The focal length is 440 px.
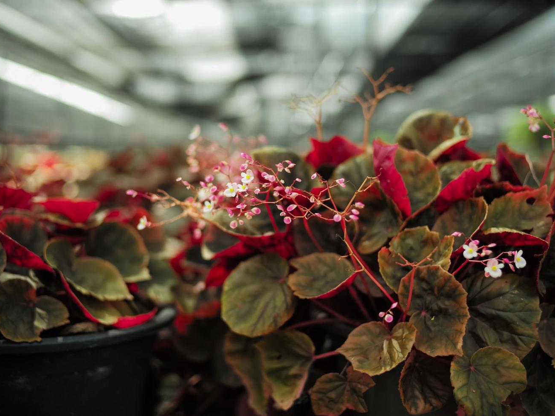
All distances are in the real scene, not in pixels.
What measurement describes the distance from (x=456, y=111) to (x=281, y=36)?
8.18 feet

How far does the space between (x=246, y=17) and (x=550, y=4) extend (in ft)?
9.12

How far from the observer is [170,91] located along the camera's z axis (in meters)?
10.4

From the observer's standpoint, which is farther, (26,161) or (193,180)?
(26,161)

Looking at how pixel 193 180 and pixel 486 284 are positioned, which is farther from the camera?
pixel 193 180

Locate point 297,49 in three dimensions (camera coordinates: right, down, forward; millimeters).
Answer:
(272, -2131, 5877)

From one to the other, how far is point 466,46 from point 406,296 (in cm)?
542

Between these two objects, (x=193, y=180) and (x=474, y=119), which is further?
(x=474, y=119)

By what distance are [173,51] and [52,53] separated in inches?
68.2

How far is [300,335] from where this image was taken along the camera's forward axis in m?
0.65

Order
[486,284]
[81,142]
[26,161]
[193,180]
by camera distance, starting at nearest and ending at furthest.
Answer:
1. [486,284]
2. [193,180]
3. [26,161]
4. [81,142]

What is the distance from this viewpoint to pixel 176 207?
141 cm

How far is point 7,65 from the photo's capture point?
3689 millimetres

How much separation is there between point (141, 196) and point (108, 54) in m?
5.62

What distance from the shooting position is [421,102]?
693 centimetres

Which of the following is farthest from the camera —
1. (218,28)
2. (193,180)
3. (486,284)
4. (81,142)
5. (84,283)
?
(81,142)

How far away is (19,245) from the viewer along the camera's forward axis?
63cm

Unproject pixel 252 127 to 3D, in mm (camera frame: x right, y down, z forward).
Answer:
(-897, -2860, 15622)

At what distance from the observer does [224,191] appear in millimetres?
569

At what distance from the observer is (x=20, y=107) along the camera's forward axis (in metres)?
4.27

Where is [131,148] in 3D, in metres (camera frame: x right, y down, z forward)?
(-0.75, -0.30, 2.22)

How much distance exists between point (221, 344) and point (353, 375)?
13.5 inches

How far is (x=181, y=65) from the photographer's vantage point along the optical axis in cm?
734
